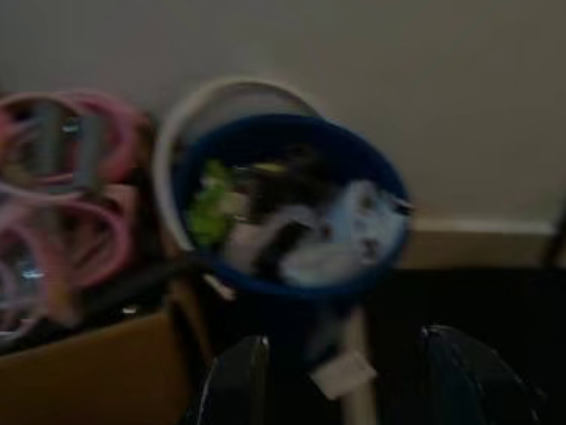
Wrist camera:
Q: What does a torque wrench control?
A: How tightly a fastener is turned
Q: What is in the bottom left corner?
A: A brown, box-like object
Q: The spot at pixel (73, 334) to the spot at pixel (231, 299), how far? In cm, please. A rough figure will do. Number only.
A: 19
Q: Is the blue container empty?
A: No, there are several things inside it.
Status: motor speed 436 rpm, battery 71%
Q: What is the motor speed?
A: The motor speed is 436 rpm.
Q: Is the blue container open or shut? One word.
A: Open
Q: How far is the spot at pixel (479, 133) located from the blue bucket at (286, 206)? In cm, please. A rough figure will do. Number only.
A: 31
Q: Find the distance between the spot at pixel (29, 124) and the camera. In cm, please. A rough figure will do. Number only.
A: 74
